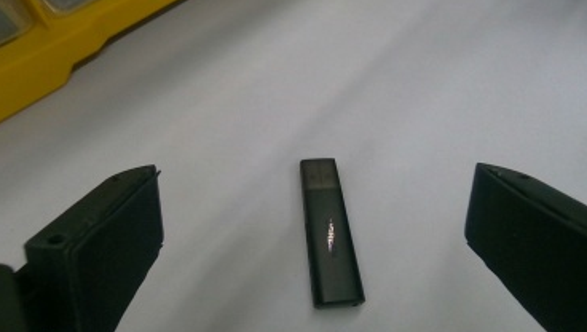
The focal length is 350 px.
> At what distance from the camera does the spot at pixel (297,125) appear? Round it.
7 inches
> What is the distance between the camera and the spot at pixel (219,64)? Round it.
7 inches
> Along the viewing direction, how far away is the spot at pixel (488,120)? Round it.
7 inches
> How far does the camera sit from the spot at pixel (555,165)? Round it.
7 inches
> distance the spot at pixel (541,251) and the spot at pixel (555,165)
Round it.
5 inches
> Looking at this photo, is the spot at pixel (541,251) farther from the camera than the spot at pixel (241,142)? Reply YES or NO.
NO
> Could you estimate how far the spot at pixel (190,240) is from the camera? Round it.
5 inches
